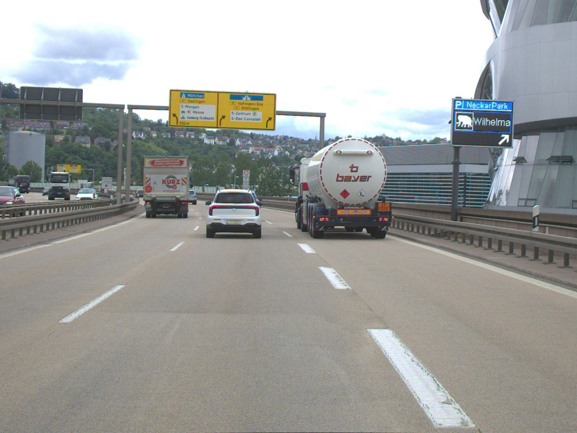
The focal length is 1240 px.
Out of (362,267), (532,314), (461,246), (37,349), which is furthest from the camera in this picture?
(461,246)

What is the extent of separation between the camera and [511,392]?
31.6 feet

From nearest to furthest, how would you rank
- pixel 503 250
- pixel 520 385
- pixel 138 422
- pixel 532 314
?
pixel 138 422
pixel 520 385
pixel 532 314
pixel 503 250

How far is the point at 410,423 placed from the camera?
27.1ft

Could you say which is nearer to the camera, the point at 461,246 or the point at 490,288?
the point at 490,288

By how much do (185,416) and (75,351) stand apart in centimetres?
352

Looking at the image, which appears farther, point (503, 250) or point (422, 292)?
point (503, 250)

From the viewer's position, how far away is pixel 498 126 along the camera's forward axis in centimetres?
4160

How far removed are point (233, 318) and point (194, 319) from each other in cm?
49

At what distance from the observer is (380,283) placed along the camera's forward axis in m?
20.6

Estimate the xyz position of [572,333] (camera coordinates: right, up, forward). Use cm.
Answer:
(314, -129, 1364)

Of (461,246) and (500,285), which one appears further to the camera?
(461,246)

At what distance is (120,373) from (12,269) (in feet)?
43.4

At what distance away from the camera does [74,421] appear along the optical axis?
824cm

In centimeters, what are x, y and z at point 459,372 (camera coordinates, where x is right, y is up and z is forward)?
(148, -134, 1068)

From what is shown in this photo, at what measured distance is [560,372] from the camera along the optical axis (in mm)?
10687

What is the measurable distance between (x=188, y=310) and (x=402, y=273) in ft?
27.6

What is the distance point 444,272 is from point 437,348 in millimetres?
11545

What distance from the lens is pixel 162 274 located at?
2282cm

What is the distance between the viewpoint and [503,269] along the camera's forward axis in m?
24.9

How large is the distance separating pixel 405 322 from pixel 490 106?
2782 centimetres

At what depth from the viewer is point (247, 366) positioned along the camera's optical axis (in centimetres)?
1089

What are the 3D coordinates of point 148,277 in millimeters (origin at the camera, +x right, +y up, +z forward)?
(-2457, -1057, 21659)
